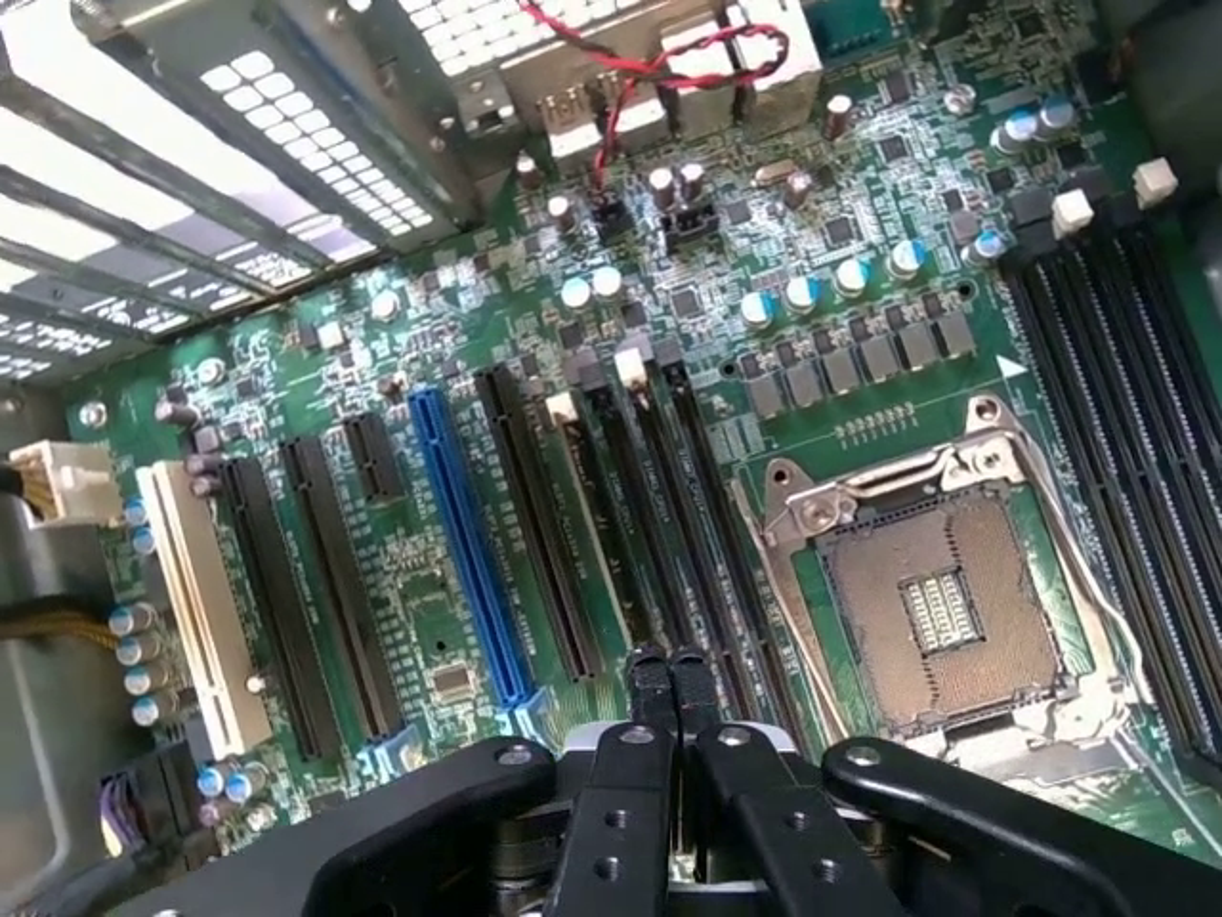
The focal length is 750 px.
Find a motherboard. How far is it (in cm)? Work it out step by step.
Location: (736, 405)
Edges: (108, 531), (1107, 422)
Size in pixels = √((1107 − 108)² + (531 − 422)²) = 1005 px
Actual size ≈ 28.8 cm
Depth = focal length × actual size / size in pixels = 750 × 28.8 / 1005 = 21.5 cm
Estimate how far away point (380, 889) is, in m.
0.083
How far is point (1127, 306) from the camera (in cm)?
19.2
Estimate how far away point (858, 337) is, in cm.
20.2
